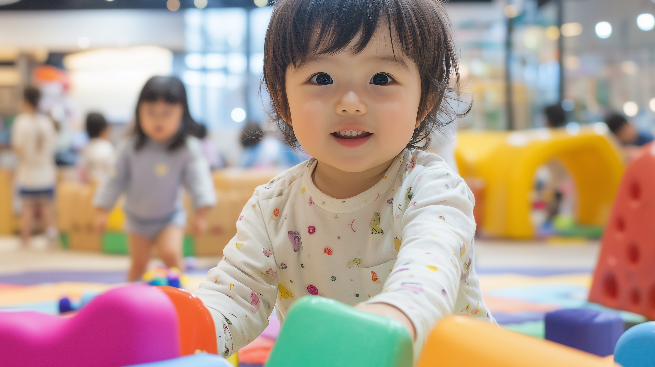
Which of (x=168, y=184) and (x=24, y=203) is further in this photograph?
(x=24, y=203)

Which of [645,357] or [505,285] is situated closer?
[645,357]

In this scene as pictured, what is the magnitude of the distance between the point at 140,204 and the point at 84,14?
6.87 m

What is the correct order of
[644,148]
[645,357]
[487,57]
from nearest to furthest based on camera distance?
1. [645,357]
2. [644,148]
3. [487,57]

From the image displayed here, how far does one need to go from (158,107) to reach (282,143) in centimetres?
145

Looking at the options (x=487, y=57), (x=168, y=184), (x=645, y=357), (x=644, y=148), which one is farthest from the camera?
(x=487, y=57)

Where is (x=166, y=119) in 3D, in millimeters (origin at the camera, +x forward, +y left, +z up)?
(2502, 623, 250)

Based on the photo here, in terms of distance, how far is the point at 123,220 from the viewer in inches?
172

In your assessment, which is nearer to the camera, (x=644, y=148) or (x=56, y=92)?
(x=644, y=148)

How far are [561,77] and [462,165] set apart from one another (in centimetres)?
237

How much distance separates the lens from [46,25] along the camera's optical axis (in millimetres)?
8516

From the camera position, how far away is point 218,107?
906 centimetres

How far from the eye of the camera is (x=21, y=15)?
853 centimetres

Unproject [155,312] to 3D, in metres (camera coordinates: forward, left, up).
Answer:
(0.52, 0.14, -0.10)

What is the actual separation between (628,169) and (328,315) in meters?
1.88

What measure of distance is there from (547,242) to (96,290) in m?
3.23

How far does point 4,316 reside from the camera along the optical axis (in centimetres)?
57

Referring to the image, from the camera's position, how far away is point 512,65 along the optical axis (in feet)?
23.1

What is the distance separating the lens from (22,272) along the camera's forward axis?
3510 mm

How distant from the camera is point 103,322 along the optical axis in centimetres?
53

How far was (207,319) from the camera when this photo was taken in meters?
0.68

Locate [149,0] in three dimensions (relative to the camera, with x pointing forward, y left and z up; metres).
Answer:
(8.60, 2.39, 2.45)

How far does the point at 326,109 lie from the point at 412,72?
0.41 feet
